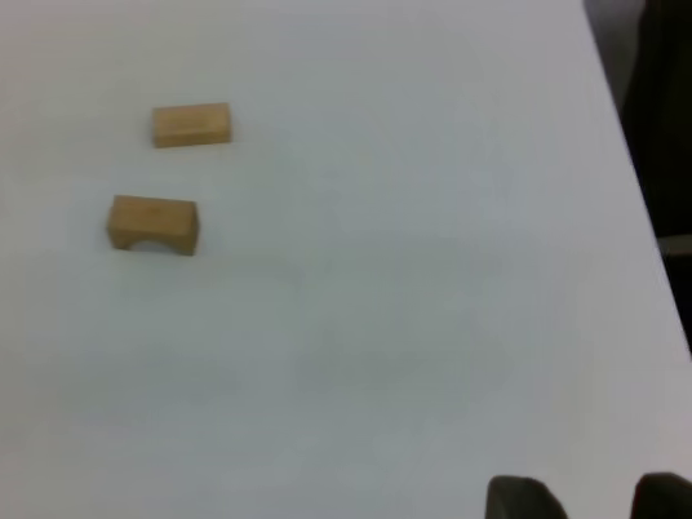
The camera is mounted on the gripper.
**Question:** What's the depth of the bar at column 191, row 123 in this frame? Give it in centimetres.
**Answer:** Around 61.9 centimetres.

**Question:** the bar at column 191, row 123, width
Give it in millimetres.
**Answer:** About 33 millimetres.

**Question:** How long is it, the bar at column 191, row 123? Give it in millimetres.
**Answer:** 61 millimetres or so.

